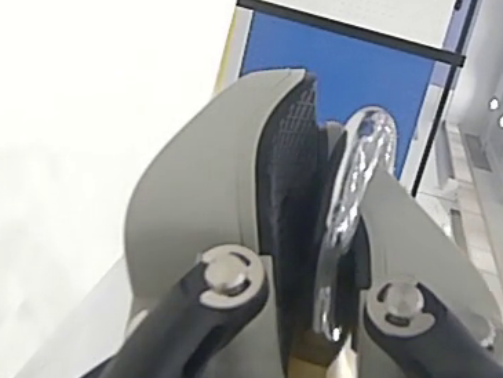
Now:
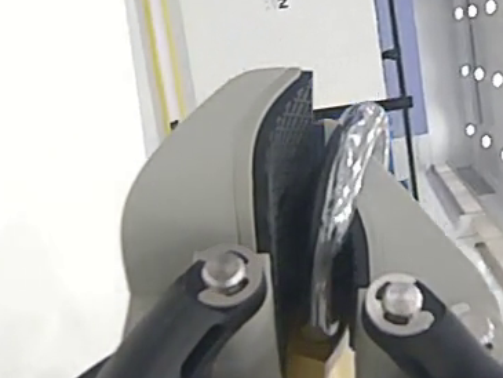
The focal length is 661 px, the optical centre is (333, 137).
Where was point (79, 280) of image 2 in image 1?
[133, 139]
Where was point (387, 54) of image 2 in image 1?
[460, 4]
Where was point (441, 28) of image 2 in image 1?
out of view
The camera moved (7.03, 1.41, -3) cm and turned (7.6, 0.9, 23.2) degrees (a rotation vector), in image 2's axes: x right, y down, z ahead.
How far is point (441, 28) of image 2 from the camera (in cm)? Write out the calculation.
In image 1: out of view, so can't triangulate
Depth by eye ~ 958.8 cm
